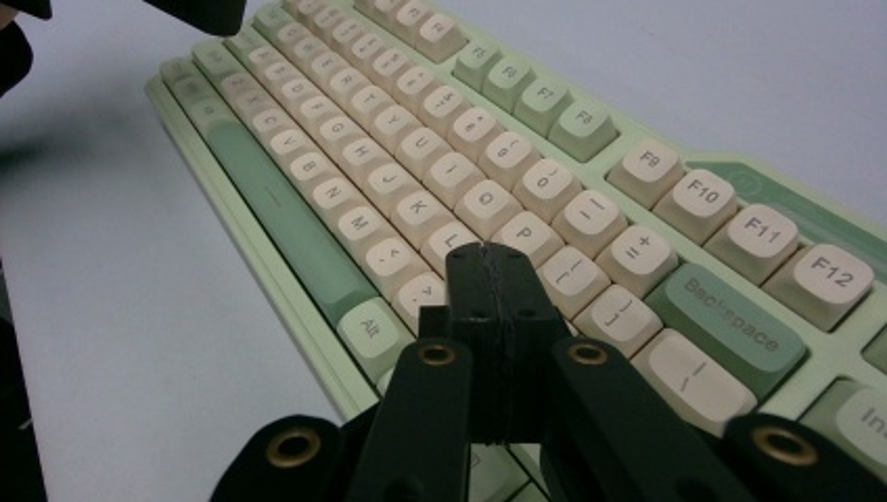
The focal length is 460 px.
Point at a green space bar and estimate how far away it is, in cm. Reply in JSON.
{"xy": [337, 285], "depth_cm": 14.8}
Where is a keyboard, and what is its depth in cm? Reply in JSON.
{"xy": [385, 143], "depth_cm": 18.2}
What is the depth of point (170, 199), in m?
0.220
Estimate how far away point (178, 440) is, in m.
0.154
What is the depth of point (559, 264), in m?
0.137
